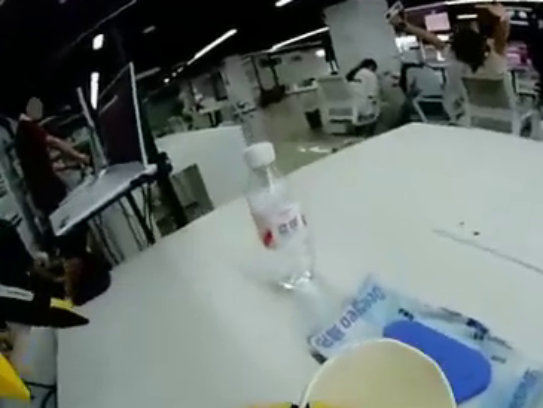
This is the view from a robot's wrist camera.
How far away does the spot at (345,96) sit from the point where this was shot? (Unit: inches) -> Approximately 123.6 in
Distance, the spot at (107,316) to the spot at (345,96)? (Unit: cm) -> Approximately 318.2 cm
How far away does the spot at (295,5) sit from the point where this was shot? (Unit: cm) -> Approximately 486.6 cm
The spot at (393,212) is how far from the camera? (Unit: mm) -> Approximately 484 mm
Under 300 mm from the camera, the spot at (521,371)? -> Yep
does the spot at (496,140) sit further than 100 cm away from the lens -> Nope
